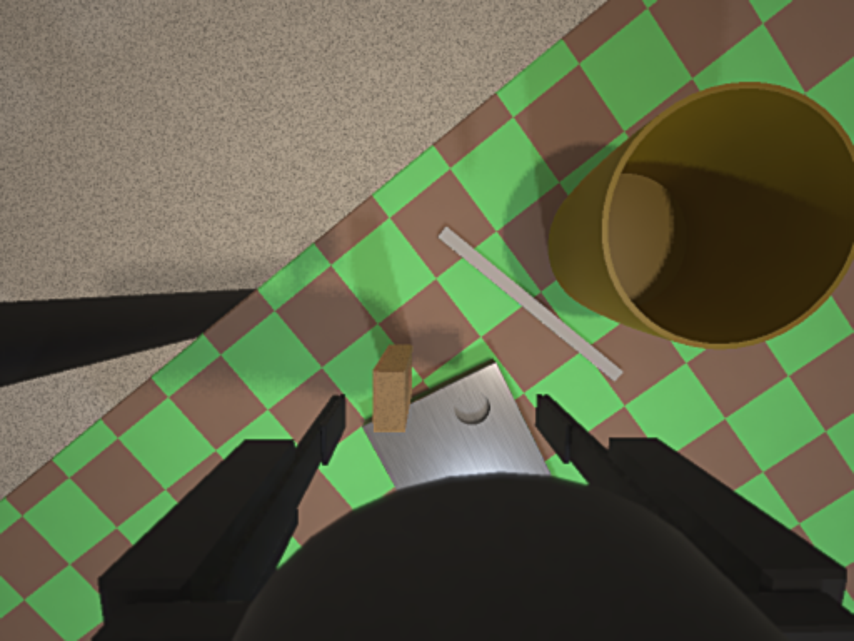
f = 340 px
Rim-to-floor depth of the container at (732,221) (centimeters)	9
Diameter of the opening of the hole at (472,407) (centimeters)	3
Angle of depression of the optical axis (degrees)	83
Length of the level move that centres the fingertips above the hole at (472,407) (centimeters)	4
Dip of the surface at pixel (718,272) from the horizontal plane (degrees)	84
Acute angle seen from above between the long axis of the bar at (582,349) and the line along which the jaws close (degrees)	38
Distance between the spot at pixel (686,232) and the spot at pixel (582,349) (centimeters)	11
